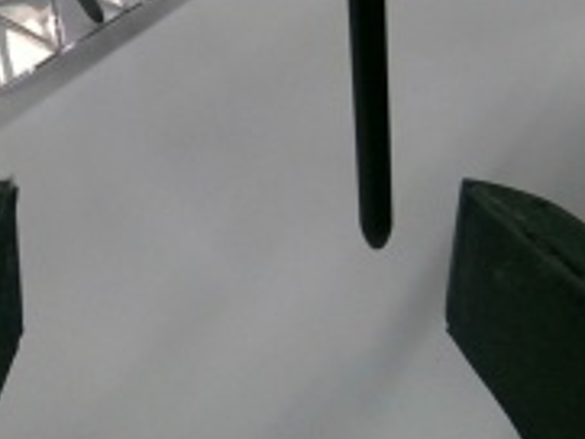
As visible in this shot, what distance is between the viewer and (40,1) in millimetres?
275

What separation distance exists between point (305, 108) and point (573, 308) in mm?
223

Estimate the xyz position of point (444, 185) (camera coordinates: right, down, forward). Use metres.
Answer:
(0.054, -0.013, 0.273)

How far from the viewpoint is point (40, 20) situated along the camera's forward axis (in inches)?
11.06

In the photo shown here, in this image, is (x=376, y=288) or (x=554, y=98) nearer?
(x=376, y=288)

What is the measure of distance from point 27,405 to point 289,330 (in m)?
0.08

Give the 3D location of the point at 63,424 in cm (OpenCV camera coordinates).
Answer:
(-6.6, 5.9, 19.5)

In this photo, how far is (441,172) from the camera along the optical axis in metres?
0.28

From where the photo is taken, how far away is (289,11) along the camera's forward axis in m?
0.34

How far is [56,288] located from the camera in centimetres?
22.3

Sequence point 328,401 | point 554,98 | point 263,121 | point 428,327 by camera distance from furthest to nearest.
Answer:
point 554,98
point 263,121
point 428,327
point 328,401

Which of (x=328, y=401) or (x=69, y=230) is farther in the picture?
(x=69, y=230)

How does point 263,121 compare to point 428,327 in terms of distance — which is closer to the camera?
point 428,327

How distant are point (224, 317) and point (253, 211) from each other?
4.7cm

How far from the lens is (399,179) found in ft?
0.90

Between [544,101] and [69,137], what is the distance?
0.20 meters

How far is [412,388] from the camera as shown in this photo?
0.22 meters

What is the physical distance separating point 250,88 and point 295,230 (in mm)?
79

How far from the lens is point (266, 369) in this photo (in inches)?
8.45

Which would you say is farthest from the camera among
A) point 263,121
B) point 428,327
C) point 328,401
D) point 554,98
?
point 554,98

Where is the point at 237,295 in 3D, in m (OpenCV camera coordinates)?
(-0.019, 0.025, 0.231)

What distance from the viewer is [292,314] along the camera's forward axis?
229 mm
